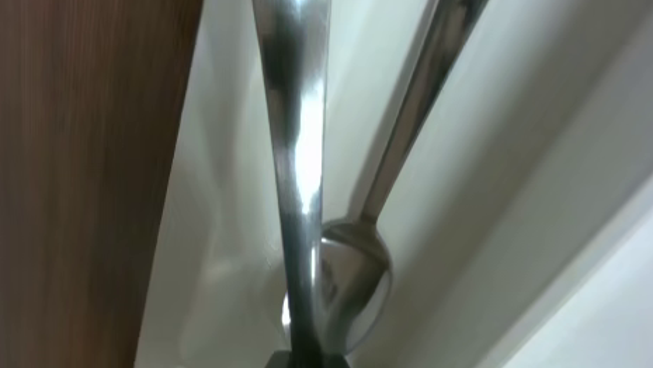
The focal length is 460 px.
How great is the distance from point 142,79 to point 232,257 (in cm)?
9.5

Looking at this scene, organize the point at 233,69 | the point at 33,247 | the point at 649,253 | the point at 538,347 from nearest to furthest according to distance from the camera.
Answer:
the point at 233,69 → the point at 649,253 → the point at 538,347 → the point at 33,247

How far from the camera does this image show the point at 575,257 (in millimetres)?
157

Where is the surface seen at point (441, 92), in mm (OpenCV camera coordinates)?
(37, -30, 153)

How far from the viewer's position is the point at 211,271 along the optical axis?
171 millimetres

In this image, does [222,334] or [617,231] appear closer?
[617,231]

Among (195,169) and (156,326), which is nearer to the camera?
(195,169)

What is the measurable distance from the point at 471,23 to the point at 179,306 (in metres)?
0.15

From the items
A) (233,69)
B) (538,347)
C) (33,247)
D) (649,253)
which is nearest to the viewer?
(233,69)

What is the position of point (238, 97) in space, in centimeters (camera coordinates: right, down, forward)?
(-2.5, -2.4, 13.0)

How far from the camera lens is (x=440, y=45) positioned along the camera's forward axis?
147mm

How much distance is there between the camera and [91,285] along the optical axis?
0.29m

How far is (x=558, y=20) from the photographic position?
0.13m

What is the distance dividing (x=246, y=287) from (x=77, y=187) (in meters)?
0.13

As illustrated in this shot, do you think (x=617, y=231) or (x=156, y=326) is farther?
(x=156, y=326)

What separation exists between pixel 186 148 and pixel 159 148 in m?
0.09

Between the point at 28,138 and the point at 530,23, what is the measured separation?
0.855ft

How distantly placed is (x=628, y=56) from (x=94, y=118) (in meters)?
0.22

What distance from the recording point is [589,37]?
13.2 centimetres

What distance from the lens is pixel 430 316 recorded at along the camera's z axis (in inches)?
7.27

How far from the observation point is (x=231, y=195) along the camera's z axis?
0.15m

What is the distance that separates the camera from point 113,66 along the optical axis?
211 millimetres

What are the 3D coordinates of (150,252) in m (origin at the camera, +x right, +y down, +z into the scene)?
(-0.100, 0.039, 0.251)
